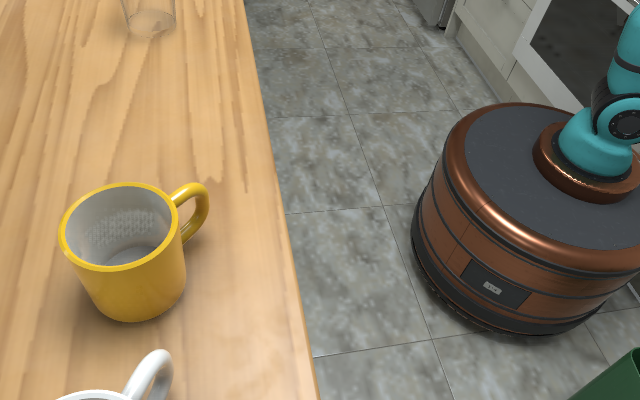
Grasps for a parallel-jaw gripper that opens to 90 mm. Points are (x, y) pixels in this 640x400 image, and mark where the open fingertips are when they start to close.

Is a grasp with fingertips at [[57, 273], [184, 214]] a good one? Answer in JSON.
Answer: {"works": true}

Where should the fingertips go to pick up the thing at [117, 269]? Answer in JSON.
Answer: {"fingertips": [[58, 273], [193, 228]]}

